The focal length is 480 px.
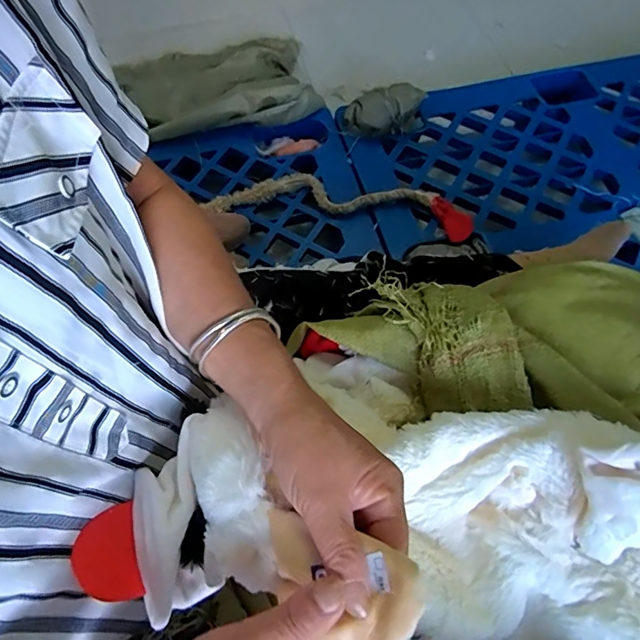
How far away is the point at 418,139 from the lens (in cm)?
121.3

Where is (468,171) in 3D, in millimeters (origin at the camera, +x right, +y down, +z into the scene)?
(345, -345, 1153)

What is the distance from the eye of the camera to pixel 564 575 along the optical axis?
1.333ft

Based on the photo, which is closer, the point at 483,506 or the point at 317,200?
the point at 483,506

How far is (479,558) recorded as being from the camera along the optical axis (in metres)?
0.45

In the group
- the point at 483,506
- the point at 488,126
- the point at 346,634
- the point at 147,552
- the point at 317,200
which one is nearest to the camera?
the point at 346,634

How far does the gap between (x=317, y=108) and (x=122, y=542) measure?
3.645 feet

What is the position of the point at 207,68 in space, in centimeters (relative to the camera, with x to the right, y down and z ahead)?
(-32.2, -71.9, 137.4)

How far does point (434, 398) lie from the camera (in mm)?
482

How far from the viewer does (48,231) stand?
223mm

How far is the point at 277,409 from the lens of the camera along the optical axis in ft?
0.95

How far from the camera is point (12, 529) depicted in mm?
238

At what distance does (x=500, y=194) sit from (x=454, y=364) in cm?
80.2

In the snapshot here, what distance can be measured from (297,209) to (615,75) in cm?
94.0

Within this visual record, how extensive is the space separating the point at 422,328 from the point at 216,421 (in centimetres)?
23.9

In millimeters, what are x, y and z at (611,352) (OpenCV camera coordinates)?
(262, 30, 448)

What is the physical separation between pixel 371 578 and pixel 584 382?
27.7 cm

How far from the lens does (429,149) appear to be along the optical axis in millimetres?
1180

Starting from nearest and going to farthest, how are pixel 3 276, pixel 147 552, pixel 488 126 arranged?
pixel 3 276, pixel 147 552, pixel 488 126

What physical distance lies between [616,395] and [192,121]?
1.05m

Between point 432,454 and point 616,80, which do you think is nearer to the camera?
point 432,454

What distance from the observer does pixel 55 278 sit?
23.1 centimetres
